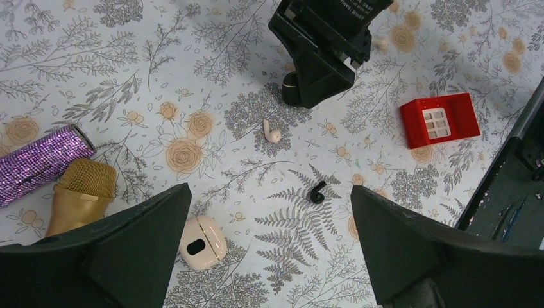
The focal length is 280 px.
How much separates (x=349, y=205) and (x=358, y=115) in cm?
12.2

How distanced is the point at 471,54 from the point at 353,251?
38.3 cm

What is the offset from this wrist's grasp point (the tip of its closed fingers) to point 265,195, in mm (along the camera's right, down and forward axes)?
(-7, 27, 180)

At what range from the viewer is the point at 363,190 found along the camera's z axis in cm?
13.3

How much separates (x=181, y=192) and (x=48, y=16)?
31.4 centimetres

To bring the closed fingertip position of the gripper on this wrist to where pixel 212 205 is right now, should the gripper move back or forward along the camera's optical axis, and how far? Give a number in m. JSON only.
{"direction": "forward", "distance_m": 0.164}

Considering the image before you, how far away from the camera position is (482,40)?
46.3 centimetres

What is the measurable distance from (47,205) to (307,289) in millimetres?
293

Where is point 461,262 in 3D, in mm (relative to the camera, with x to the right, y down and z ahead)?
(43, 24, 62)

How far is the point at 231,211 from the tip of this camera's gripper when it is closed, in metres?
0.179

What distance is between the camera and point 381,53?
0.406m

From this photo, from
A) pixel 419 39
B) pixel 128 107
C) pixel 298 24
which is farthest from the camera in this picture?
pixel 419 39

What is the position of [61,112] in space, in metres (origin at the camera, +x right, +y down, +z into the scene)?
(-0.225, -0.047, 0.290)

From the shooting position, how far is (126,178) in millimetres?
295

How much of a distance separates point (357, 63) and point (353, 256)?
0.230 metres

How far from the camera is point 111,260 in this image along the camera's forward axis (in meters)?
0.078

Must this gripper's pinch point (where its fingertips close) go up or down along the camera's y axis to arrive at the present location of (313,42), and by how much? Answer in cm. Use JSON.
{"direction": "up", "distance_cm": 12.5}

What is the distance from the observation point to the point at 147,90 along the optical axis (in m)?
0.315

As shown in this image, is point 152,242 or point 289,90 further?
point 289,90

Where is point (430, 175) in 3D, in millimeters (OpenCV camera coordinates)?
(225, 26, 393)

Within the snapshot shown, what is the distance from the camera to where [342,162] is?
1.187ft

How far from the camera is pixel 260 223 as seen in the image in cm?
32.3

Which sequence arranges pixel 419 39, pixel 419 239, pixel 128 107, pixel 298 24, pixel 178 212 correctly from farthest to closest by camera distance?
1. pixel 419 39
2. pixel 128 107
3. pixel 298 24
4. pixel 178 212
5. pixel 419 239

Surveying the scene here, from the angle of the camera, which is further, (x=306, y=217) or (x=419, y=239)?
(x=306, y=217)

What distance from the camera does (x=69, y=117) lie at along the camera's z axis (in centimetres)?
29.1

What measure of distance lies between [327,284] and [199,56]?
31.8 centimetres

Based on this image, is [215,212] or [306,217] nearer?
[215,212]
